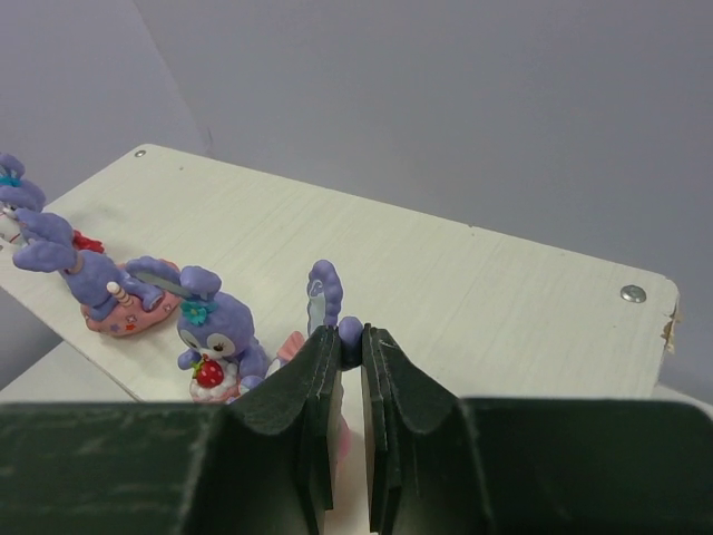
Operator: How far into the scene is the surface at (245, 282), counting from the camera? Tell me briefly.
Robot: The depth at the surface at (245, 282) is 28.8 cm.
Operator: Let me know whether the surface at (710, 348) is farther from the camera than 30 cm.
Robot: Yep.
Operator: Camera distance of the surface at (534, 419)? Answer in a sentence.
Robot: The estimated depth of the surface at (534, 419) from the camera is 3.2 cm.
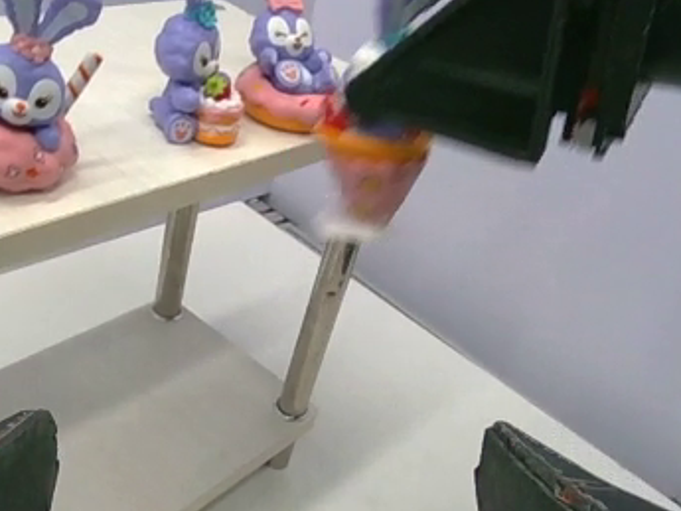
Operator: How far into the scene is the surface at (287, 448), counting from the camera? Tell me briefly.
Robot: The depth at the surface at (287, 448) is 67.7 cm.
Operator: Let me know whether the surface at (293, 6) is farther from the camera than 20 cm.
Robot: Yep.
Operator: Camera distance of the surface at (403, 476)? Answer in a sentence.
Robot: The estimated depth of the surface at (403, 476) from the camera is 71.4 cm.
